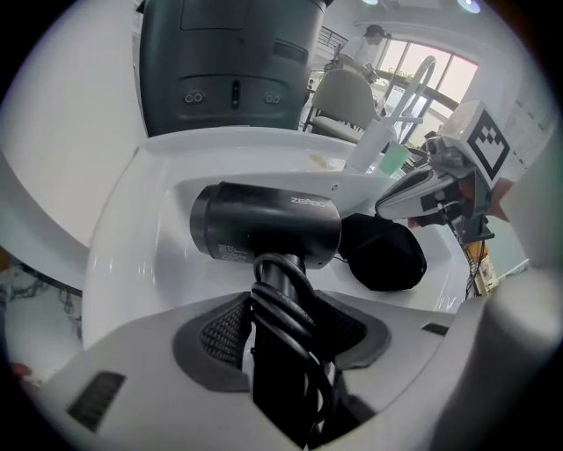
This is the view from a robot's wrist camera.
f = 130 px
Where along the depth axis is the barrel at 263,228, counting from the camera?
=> ~105 mm
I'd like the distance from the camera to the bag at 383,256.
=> ~237 mm
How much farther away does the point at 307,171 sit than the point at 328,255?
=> ~98 mm
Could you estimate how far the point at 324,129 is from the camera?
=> ~827 mm
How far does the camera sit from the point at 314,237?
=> ~108 mm
